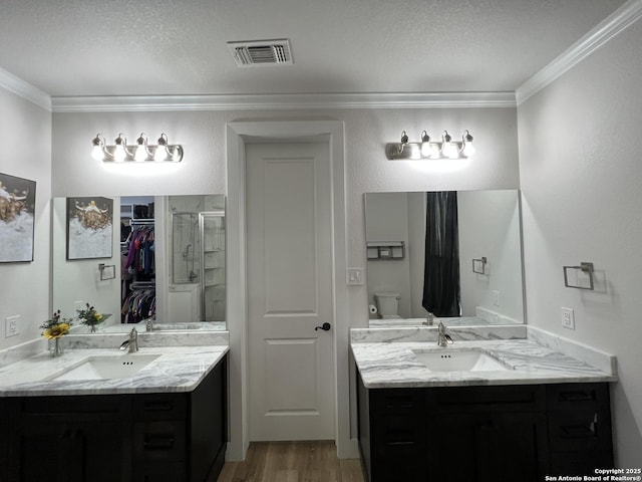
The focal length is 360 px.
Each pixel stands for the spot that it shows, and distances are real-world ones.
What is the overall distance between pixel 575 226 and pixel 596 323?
535mm

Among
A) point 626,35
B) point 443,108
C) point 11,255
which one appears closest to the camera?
point 626,35

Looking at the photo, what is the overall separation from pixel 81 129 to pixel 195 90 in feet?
2.86

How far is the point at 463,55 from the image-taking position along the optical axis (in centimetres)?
206

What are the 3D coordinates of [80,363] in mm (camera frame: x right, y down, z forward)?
(-1457, 739, 2199)

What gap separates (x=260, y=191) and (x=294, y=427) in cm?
179

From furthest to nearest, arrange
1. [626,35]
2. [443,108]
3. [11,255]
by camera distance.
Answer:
[443,108] → [11,255] → [626,35]

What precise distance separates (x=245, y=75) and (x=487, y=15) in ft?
4.46

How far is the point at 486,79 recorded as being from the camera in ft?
7.73

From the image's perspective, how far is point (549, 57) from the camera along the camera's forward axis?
2.09 m

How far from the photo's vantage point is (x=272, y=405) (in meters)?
2.73

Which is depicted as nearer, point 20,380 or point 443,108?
point 20,380

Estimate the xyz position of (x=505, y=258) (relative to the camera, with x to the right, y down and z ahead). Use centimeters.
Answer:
(129, 12, 254)

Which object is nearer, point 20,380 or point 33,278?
point 20,380

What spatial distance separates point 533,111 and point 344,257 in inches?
62.2

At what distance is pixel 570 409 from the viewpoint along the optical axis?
1842 millimetres

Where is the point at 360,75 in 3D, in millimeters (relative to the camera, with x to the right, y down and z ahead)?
(249, -1036, 2277)

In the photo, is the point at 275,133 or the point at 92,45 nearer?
the point at 92,45

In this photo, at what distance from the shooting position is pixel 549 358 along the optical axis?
2104mm

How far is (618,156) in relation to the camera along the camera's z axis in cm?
176

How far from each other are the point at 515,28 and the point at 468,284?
155 cm

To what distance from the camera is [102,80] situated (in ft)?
7.46

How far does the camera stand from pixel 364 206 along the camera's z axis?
2566 mm
